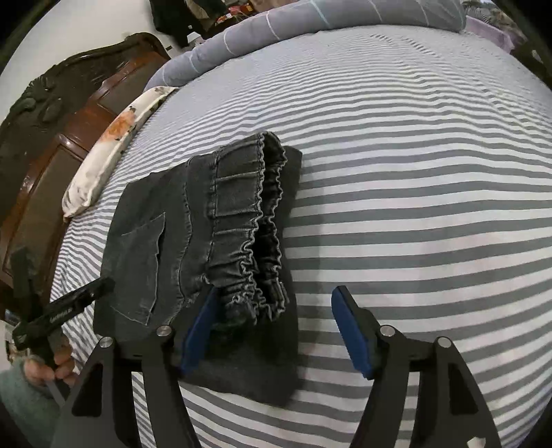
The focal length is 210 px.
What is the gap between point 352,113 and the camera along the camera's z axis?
7.88 inches

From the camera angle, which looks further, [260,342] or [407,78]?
[407,78]

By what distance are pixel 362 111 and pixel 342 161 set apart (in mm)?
86

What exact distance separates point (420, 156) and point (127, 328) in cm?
32.7

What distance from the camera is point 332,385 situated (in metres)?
0.104

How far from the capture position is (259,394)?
0.110 metres

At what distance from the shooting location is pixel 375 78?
0.219 metres

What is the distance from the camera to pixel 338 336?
117 mm

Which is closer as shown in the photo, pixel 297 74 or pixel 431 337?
pixel 431 337

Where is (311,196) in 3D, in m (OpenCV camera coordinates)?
(0.031, -0.032, 0.172)

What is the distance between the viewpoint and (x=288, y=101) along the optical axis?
0.856 ft

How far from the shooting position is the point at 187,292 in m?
0.146

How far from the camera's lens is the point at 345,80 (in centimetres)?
24.0

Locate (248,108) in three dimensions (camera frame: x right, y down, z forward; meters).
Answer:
(-0.041, -0.204, 0.297)

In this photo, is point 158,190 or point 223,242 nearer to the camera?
point 223,242

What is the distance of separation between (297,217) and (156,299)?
0.478 ft

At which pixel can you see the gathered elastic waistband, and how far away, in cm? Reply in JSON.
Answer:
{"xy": [255, 234], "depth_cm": 13.0}

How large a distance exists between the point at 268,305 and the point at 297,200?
9.5cm
